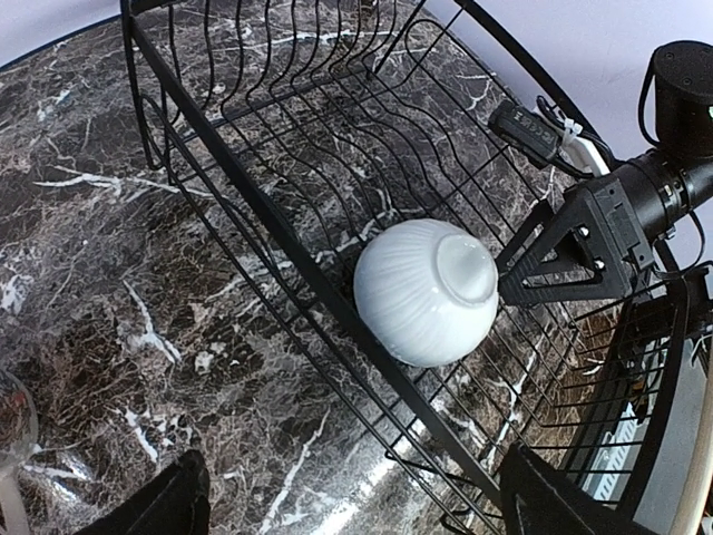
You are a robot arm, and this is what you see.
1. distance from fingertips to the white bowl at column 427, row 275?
6.5 inches
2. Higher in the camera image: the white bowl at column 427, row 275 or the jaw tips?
the white bowl at column 427, row 275
